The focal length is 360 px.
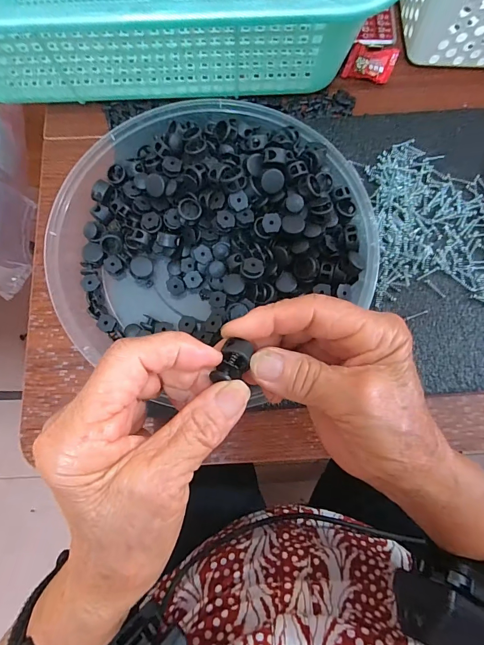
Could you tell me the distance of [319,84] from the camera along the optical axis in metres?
0.32

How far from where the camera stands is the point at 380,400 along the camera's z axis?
0.16 m

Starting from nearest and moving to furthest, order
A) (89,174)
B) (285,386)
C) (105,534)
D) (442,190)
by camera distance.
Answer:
(105,534) < (285,386) < (89,174) < (442,190)

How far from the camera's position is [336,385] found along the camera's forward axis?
168 mm

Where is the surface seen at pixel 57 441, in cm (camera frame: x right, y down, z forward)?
(-6.8, 4.4, 13.1)

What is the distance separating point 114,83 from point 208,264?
182 millimetres

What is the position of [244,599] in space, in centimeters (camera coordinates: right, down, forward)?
(0.2, 20.6, 26.6)

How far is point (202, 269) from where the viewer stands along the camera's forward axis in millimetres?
274

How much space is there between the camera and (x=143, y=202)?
0.27 metres

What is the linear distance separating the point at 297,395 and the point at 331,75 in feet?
0.96

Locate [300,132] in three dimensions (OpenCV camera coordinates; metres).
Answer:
(0.046, -0.149, 0.280)

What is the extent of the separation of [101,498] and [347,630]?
20.4cm

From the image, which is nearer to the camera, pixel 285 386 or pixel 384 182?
pixel 285 386

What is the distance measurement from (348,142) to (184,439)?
0.29 m

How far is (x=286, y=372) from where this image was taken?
0.18 metres

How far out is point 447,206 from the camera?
300mm

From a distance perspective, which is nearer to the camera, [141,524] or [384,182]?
[141,524]

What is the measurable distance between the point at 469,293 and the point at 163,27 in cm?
30.3

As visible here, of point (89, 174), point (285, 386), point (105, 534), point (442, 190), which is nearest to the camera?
point (105, 534)

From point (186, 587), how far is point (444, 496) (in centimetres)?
22.7

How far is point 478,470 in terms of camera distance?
190 mm

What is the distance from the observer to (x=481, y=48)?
32.0 centimetres

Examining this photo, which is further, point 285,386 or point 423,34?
point 423,34
